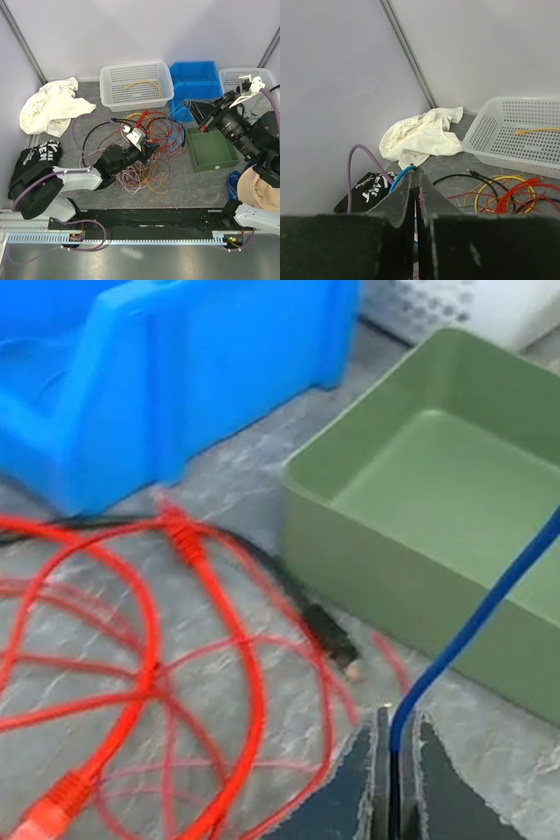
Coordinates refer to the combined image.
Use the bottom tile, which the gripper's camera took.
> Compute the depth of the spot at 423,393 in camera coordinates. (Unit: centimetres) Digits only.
47.8
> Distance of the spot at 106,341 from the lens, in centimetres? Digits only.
33.6
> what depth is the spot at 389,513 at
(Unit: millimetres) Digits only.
427
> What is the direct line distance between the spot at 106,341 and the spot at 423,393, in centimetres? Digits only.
21.0
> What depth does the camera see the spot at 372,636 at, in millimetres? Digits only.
368
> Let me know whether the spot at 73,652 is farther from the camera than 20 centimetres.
yes
